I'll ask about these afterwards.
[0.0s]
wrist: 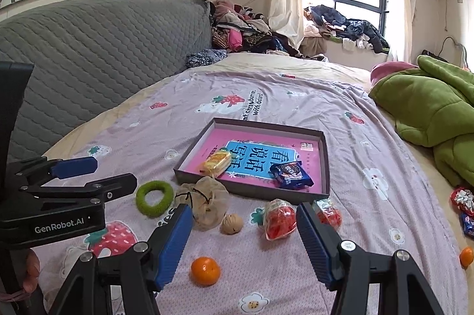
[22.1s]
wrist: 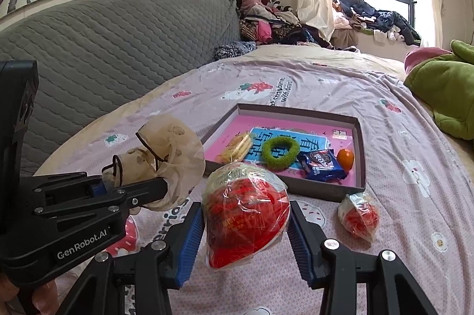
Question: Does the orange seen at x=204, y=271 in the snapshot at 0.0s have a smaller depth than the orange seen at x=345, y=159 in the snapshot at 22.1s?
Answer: Yes.

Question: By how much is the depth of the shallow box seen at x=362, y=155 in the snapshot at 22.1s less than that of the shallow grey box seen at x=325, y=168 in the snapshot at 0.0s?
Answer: 83 mm.

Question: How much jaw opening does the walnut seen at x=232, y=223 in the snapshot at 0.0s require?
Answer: About 32 mm.

